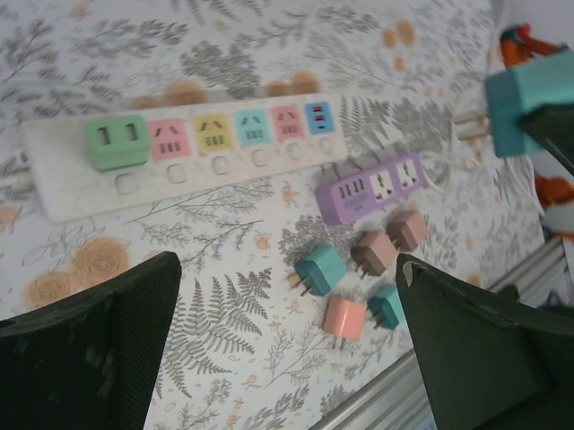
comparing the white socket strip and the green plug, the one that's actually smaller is the green plug.
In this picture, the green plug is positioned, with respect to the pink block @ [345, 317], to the left.
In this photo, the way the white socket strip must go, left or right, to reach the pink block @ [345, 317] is right.
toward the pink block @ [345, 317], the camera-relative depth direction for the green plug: farther
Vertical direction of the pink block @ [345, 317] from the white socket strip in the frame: down
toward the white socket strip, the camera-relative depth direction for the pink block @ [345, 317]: closer
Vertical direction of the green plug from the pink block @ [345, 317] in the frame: up
